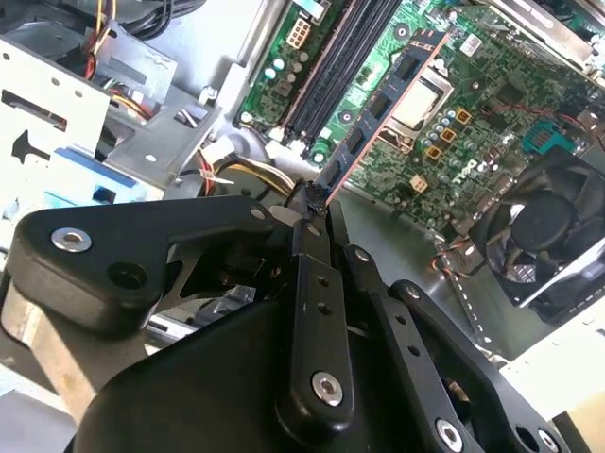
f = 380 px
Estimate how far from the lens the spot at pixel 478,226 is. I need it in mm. It's 310 millimetres away.
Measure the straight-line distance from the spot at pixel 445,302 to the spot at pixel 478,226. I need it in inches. My estimate is 2.9 inches.
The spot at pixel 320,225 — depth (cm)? Approximately 13.3 centimetres.
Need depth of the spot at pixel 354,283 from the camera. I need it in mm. 108 millimetres or so.
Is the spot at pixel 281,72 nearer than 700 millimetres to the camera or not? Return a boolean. True
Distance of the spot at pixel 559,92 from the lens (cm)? About 30.3 centimetres from the camera.
